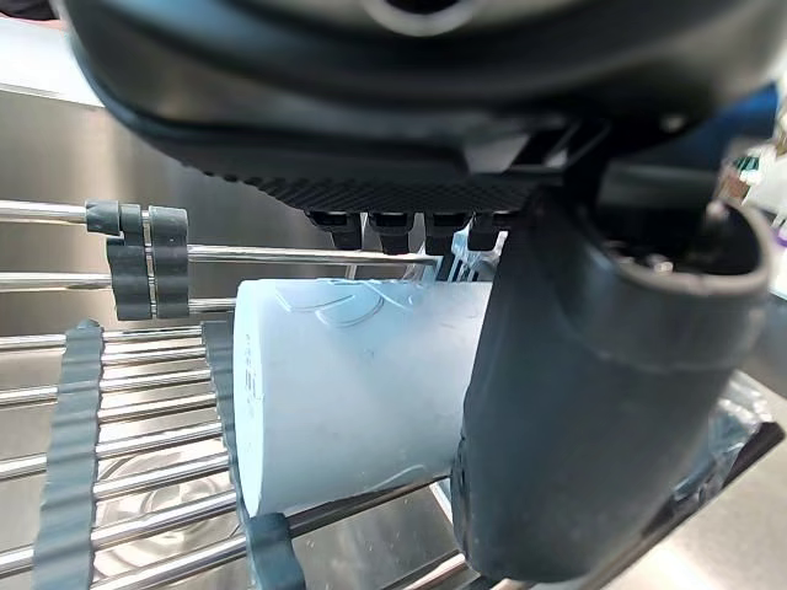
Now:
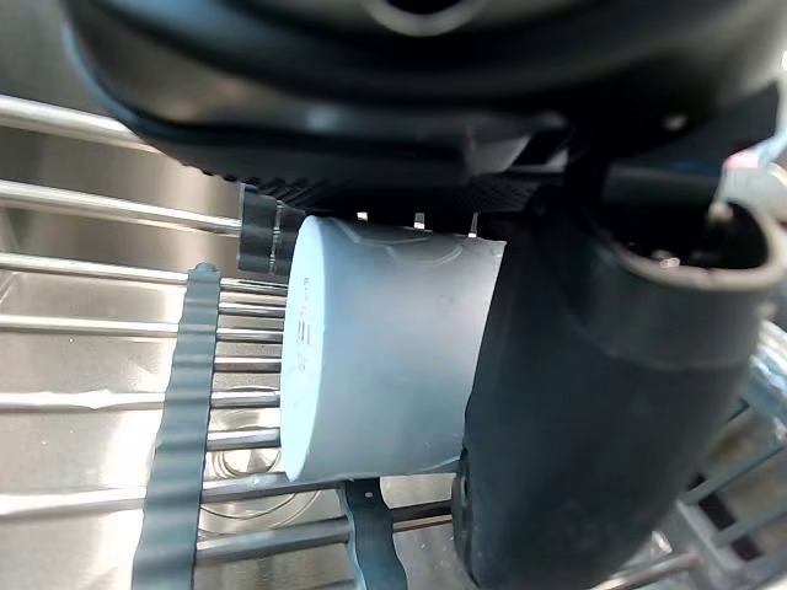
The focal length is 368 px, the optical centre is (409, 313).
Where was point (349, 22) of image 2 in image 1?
on the gripper
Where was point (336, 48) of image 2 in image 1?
on the gripper
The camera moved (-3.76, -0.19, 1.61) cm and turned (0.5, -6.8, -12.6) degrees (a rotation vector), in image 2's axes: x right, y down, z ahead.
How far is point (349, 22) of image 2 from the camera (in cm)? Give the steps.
Match in image 1: it moves with the camera, so can't triangulate
Depth ≈ 3.8 cm
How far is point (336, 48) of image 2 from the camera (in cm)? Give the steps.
Match in image 1: it moves with the camera, so can't triangulate
Depth ≈ 4.0 cm
